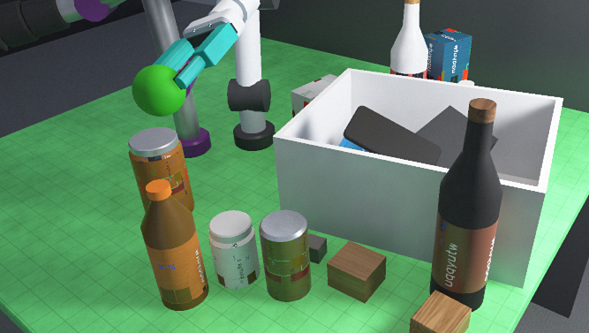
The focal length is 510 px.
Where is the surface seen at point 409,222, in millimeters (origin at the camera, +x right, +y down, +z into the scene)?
(172, 84, 757)

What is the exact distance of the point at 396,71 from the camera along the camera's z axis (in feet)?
3.397

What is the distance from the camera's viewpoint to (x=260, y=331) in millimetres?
695

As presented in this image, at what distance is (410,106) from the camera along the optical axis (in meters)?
0.982

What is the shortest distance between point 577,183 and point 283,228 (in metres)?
0.595

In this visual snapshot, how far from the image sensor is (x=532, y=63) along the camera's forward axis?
1177 mm

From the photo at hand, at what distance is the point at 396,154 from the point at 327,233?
0.603 feet

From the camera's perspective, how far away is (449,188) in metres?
0.607

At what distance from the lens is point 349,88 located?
1.019 metres

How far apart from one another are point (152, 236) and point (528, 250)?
504 millimetres

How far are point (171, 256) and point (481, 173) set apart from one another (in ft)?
1.339

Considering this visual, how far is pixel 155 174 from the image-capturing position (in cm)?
84.5

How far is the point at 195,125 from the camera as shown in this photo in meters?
1.083

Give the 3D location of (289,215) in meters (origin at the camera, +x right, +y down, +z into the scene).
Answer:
(-0.007, 0.068, 0.706)

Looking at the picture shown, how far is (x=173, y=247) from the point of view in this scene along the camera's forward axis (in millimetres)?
676

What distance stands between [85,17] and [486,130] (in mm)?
804

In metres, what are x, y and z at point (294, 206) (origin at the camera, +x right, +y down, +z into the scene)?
(0.000, 0.067, 0.857)
